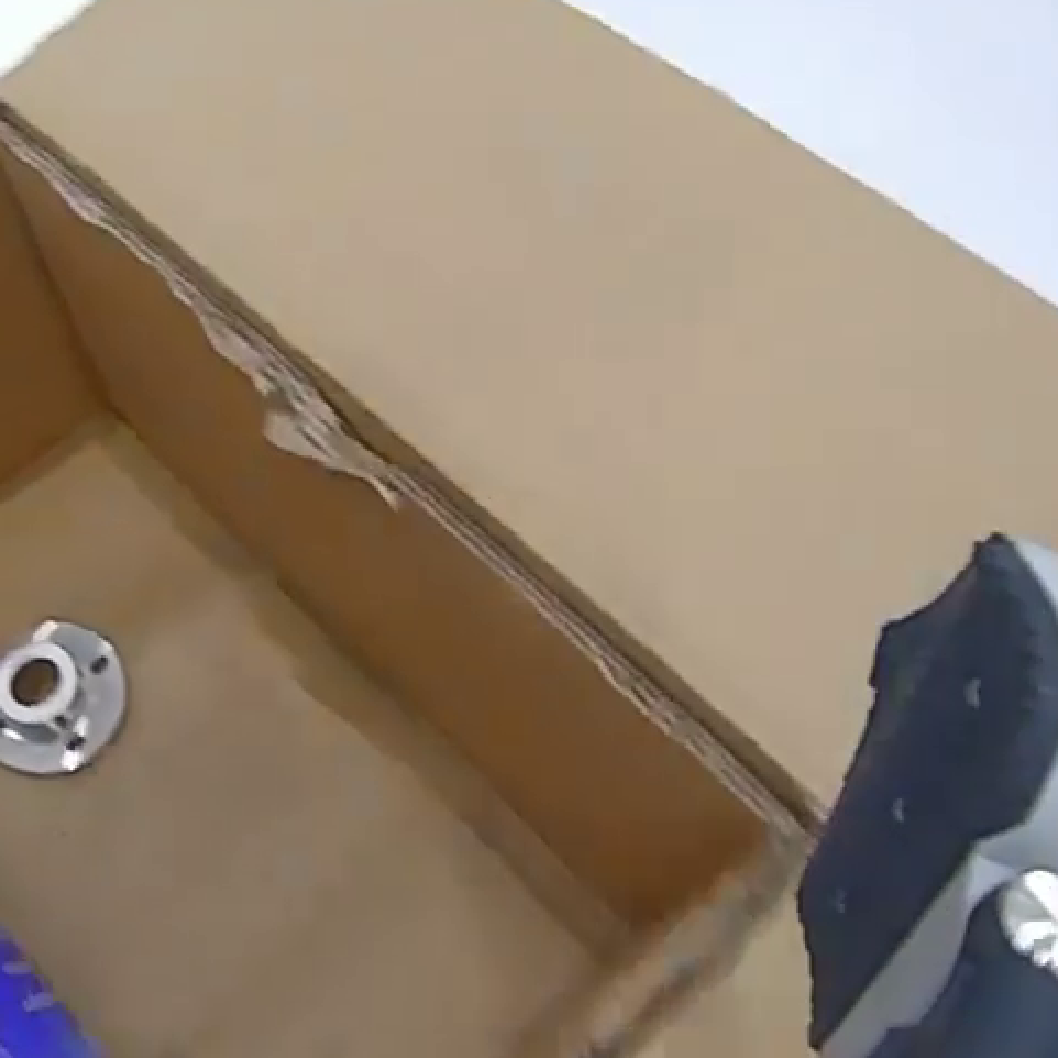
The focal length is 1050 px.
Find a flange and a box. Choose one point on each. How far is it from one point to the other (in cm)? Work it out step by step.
Flange: at (53, 704), depth ≈ 36.5 cm
Box: at (548, 287), depth ≈ 24.6 cm
Offset across the image ≈ 19.2 cm
Depth offset = 36.5 - 24.6 = 11.9 cm
Distance = √(offset across the image² + depth offset²) = √(19.2² + 11.9²) = 22.6 cm
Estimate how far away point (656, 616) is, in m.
0.217
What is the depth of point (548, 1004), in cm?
32.5
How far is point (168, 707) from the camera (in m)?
0.379
